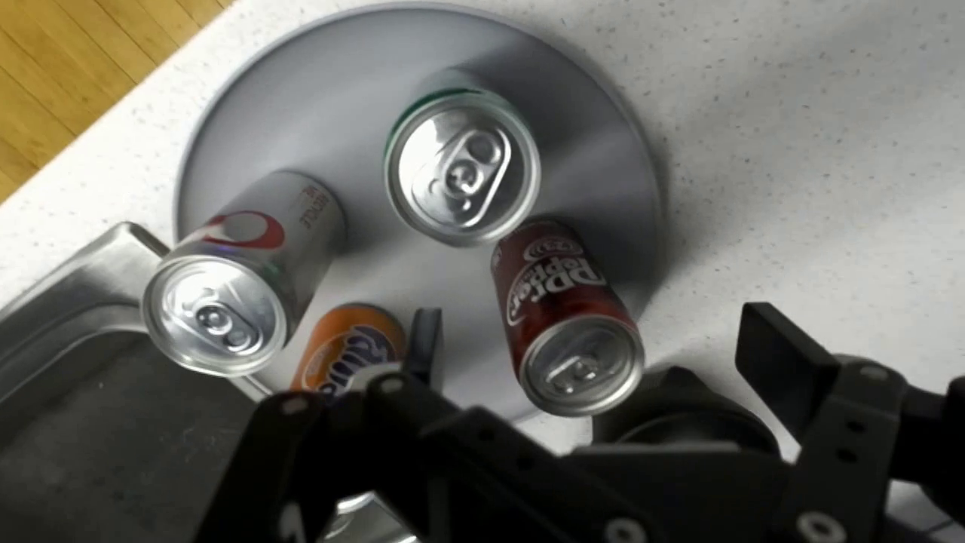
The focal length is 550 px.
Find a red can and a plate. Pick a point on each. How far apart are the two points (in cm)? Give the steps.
Red can: pixel (553, 295), depth ≈ 23.6 cm
Plate: pixel (302, 99), depth ≈ 27.2 cm
Offset in the image plane ≈ 15.3 cm
Depth offset = 27.2 - 23.6 = 3.6 cm
Total distance = √(offset in the image plane² + depth offset²) = √(15.3² + 3.6²) = 15.7 cm
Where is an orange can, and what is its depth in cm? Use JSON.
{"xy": [349, 338], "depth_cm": 29.5}
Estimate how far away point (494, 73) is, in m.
0.27
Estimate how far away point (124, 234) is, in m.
0.30
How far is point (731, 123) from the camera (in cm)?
29.8
